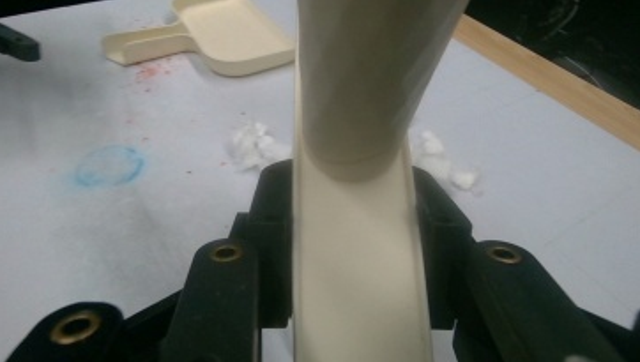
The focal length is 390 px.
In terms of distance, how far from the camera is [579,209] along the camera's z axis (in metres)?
0.287

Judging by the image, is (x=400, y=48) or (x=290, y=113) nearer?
(x=400, y=48)

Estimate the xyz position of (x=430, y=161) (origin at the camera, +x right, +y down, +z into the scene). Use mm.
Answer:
(88, -16, 310)

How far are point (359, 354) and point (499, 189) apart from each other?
0.257 m

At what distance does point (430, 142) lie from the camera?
1.071ft

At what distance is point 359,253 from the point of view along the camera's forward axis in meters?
0.083

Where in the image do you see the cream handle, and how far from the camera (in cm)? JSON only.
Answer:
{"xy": [361, 262], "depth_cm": 8.2}

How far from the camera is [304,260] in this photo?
8.2 centimetres

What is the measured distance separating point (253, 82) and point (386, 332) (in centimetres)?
33.1

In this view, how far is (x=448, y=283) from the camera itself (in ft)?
0.264

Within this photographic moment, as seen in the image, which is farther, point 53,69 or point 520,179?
point 53,69

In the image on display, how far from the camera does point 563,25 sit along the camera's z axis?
1.657 m

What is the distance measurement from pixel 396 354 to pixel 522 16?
1843 millimetres

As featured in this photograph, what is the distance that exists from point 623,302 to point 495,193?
0.100 metres

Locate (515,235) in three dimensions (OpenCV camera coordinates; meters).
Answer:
(0.134, 0.038, 0.266)

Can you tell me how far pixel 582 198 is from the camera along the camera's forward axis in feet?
0.964

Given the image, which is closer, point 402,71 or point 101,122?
point 402,71

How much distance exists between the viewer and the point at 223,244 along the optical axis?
7.5cm
